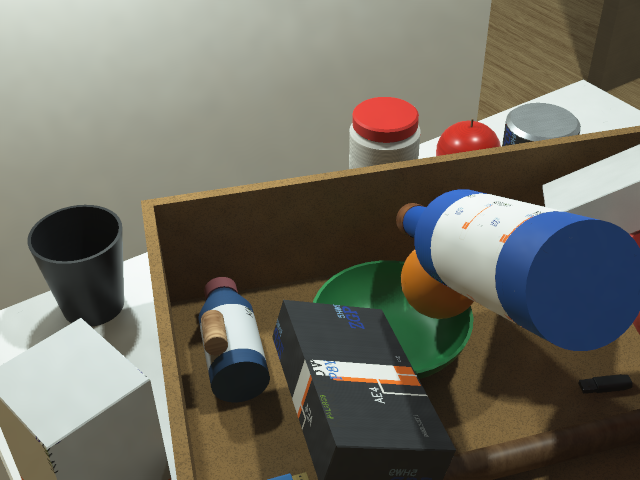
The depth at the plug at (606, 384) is 71.5 cm.
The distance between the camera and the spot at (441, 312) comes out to 71.9 cm.
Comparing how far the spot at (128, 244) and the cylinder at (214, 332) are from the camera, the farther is the spot at (128, 244).
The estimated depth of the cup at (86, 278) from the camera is 74.3 cm.
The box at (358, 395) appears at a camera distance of 59.2 cm.
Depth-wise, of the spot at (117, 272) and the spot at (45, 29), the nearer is the spot at (117, 272).
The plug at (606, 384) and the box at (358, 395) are 24.8 cm apart.
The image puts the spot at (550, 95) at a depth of 110.5 cm.
